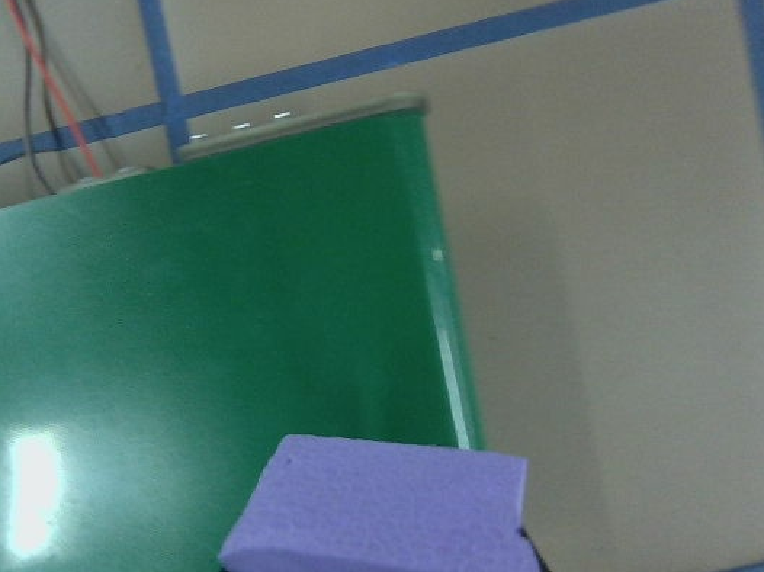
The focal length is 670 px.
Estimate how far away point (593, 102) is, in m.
0.285
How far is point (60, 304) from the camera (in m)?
0.236
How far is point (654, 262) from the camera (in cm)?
28.5
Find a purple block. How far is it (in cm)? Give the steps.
Location: (379, 552)
Opposite edges: (222, 550), (530, 550)
Apparent size = 530 − 222 = 308 px
True size ≈ 5.9 cm
Distance = focal length × true size ÷ apparent size = 670 × 5.9 ÷ 308 = 12.8 cm
